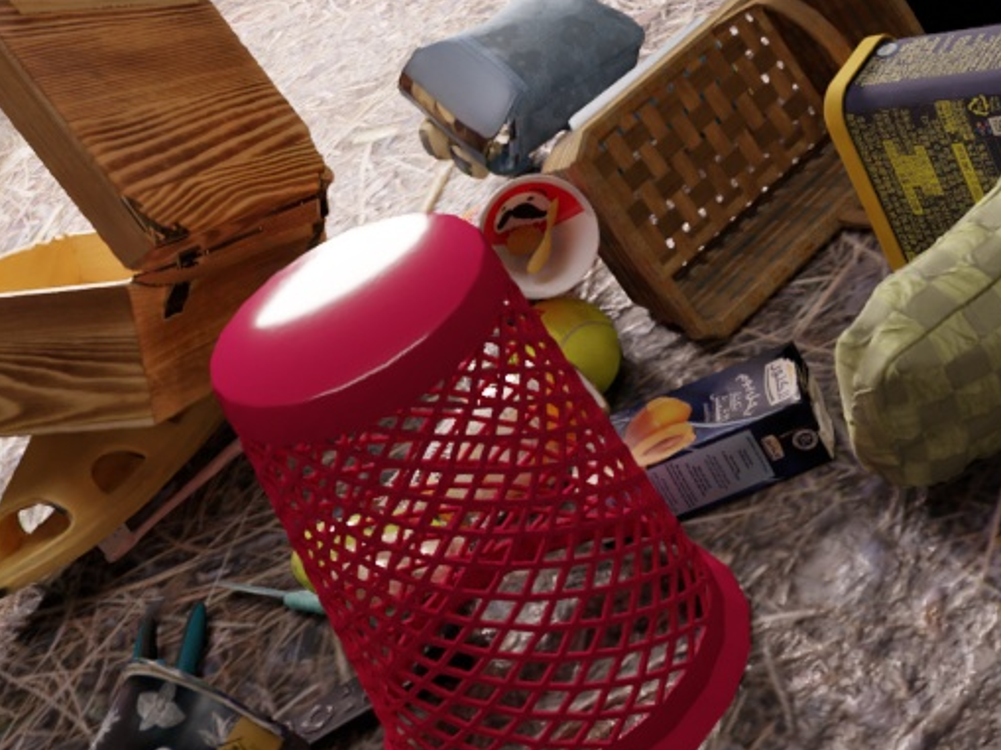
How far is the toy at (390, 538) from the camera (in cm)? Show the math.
Endpoints: (290, 573), (452, 516)
Physical span ≈ 9.0 cm
Span in pixels = √((452 − 290)² + (573 − 516)²) = 172 px
Focal length ≈ 1800 px
Distance = focal length × physical span ÷ span in pixels = 1800 × 9.0 ÷ 172 = 94.2 cm
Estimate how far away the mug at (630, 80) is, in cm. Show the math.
Endpoints: (715, 9), (556, 170)
Physical span ≈ 16.1 cm
Span in pixels = √((715 − 556)² + (170 − 9)²) = 226 px
Distance = focal length × physical span ÷ span in pixels = 1800 × 16.1 ÷ 226 = 128.2 cm
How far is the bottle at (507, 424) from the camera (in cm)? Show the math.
Endpoints: (584, 379), (456, 508)
Physical span ≈ 10.0 cm
Span in pixels = √((584 − 456)² + (508 − 379)²) = 182 px
Distance = focal length × physical span ÷ span in pixels = 1800 × 10.0 ÷ 182 = 98.9 cm
